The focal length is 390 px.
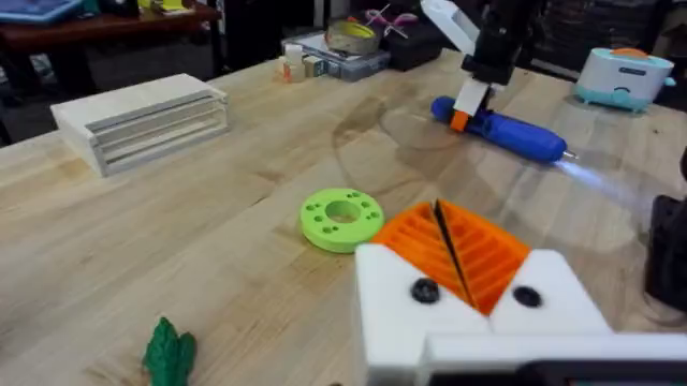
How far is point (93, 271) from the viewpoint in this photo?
13.79 inches

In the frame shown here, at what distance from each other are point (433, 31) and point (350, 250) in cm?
65.1

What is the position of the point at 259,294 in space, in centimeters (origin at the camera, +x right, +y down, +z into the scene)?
(-7.2, 8.6, 34.4)

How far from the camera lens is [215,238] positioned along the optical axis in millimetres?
394

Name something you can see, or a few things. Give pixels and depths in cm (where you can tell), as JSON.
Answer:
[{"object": "blue screwdriver", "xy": [515, 131], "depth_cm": 57.0}, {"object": "bright green ring disc", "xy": [340, 219]}, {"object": "dark green vegetable", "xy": [167, 352], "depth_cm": 26.9}]

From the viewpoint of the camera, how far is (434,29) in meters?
0.865

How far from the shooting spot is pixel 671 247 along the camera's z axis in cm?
39.7

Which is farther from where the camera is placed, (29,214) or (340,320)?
(29,214)

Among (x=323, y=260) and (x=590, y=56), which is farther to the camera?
(x=590, y=56)

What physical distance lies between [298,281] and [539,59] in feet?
6.070

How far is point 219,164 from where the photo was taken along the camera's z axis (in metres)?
0.498

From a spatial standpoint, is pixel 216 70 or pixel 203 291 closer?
pixel 203 291

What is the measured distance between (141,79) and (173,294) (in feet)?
9.307

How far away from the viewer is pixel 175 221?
0.410m

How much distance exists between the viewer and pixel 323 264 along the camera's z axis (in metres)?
0.377

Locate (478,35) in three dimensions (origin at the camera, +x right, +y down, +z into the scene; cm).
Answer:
(18.4, -21.5, 52.2)

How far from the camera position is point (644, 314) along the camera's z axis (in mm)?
358

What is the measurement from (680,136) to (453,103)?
0.398 meters
